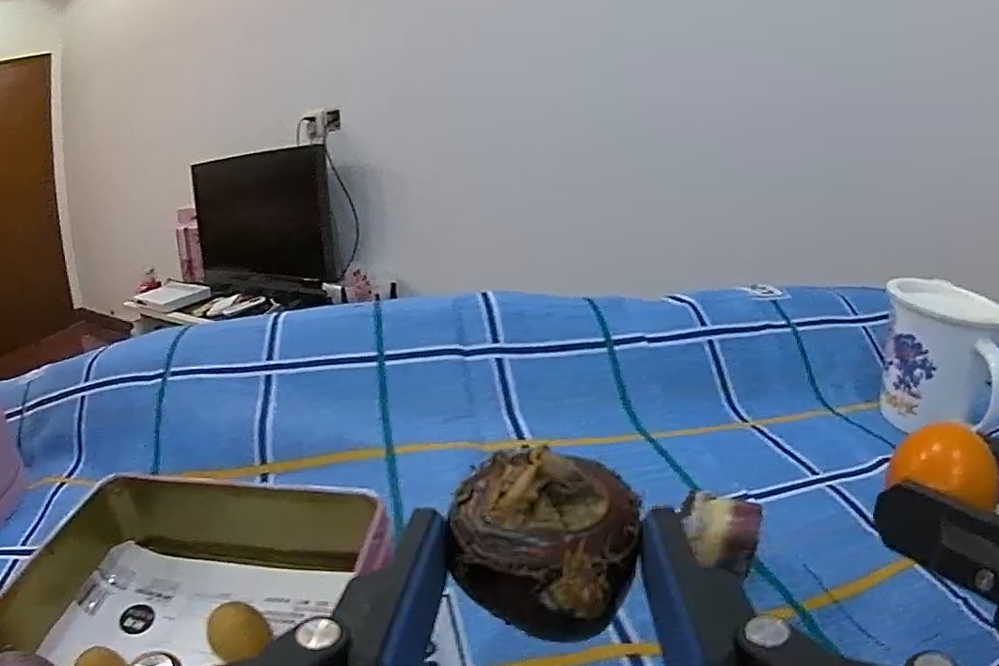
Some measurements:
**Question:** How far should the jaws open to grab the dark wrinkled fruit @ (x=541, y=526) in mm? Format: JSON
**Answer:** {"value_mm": 39}

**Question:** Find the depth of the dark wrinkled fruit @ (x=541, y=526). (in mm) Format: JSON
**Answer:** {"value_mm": 110}

